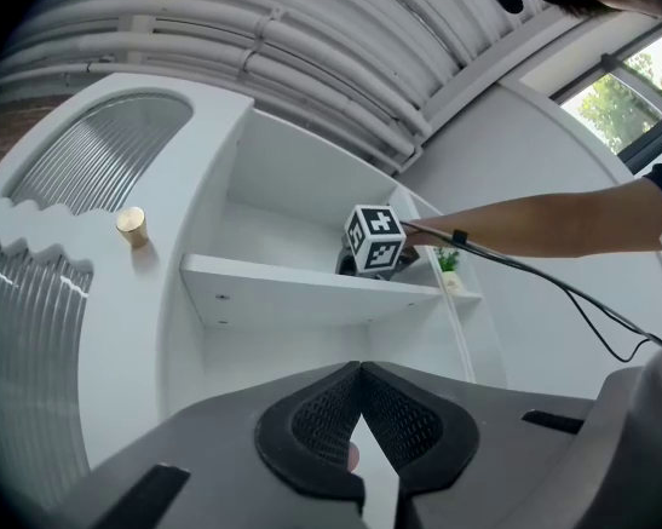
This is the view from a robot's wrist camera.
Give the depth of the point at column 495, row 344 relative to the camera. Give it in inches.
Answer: The scene depth at the point at column 495, row 344 is 15.1 inches.
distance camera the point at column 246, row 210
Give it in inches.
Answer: The depth of the point at column 246, row 210 is 18.1 inches.
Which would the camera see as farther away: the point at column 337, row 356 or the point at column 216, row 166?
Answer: Given the point at column 337, row 356 and the point at column 216, row 166, the farther one from the lens is the point at column 337, row 356.
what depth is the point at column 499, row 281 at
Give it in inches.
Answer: Looking through the camera, the point at column 499, row 281 is about 25.4 inches away.
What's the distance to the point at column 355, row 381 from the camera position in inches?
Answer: The camera sees the point at column 355, row 381 at a depth of 3.6 inches.
